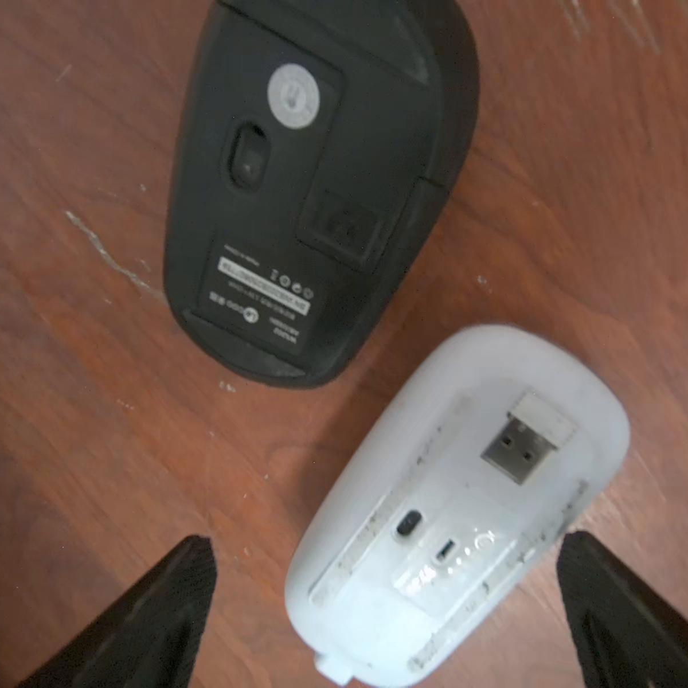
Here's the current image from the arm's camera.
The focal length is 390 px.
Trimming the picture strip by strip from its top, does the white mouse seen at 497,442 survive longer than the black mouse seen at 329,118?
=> Yes.
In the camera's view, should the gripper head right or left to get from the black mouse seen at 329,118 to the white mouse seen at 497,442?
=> Right.
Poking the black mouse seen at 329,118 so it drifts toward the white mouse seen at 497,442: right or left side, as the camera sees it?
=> Left.
